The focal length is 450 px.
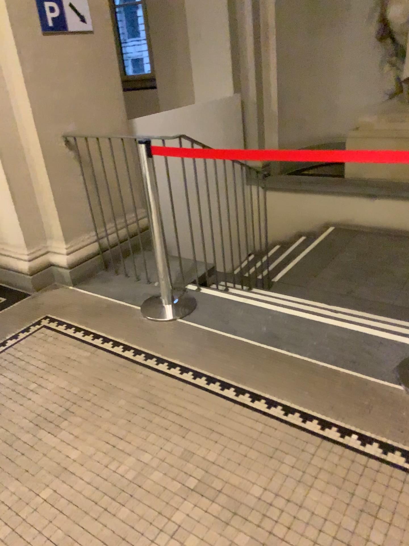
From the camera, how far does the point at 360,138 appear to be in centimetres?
488

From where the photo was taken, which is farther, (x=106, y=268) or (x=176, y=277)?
(x=106, y=268)

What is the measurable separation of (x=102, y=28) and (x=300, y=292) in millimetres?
2484

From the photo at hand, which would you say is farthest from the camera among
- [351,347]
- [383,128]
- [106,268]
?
[383,128]

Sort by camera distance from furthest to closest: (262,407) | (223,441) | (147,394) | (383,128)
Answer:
1. (383,128)
2. (147,394)
3. (262,407)
4. (223,441)

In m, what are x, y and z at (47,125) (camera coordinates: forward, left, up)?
(2.95, 1.03, 0.93)

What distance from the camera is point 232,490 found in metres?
1.57

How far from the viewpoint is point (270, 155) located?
199cm

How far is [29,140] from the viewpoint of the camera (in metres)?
2.95

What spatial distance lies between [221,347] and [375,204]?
3.06m

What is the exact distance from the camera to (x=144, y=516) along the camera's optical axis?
4.96ft

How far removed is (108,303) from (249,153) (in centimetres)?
141

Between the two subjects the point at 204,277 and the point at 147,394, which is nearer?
the point at 147,394

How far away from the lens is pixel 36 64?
2.80 metres

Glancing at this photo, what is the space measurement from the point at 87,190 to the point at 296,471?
2.32 meters

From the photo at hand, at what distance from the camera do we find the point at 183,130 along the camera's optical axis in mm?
4328

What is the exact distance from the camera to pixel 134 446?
1796 mm

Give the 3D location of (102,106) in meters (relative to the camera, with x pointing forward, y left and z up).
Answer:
(3.27, 0.74, 1.17)

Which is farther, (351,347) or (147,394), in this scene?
(351,347)

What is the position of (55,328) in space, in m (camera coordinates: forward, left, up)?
(2.68, 0.89, -0.37)

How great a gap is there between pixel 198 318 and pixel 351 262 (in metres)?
2.16

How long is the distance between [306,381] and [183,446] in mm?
642

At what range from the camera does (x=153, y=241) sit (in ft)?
8.67
